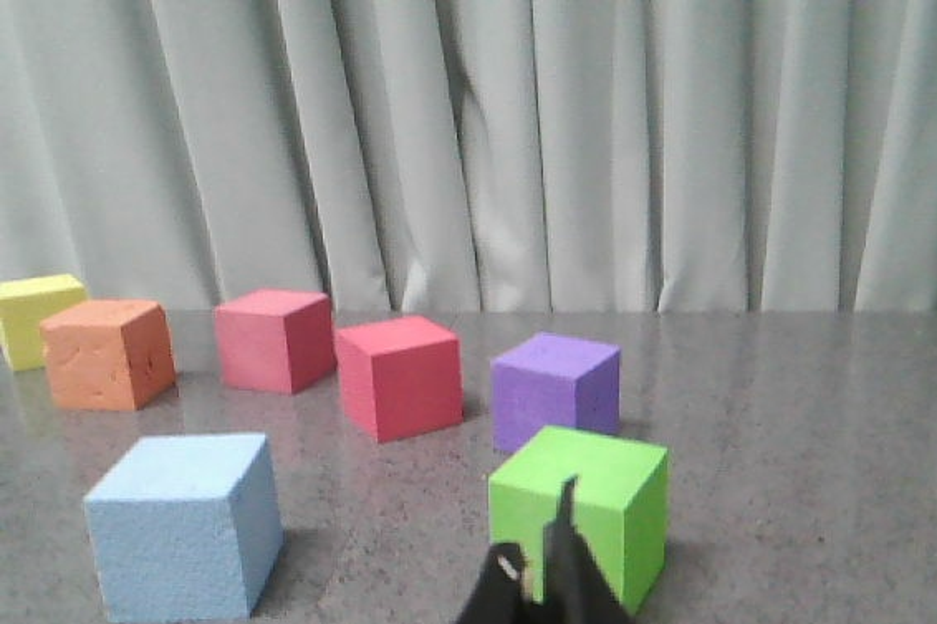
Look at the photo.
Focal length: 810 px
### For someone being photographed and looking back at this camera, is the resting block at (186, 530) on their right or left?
right

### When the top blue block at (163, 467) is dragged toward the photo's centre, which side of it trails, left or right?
left

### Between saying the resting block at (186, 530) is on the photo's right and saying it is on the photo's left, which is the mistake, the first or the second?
the first

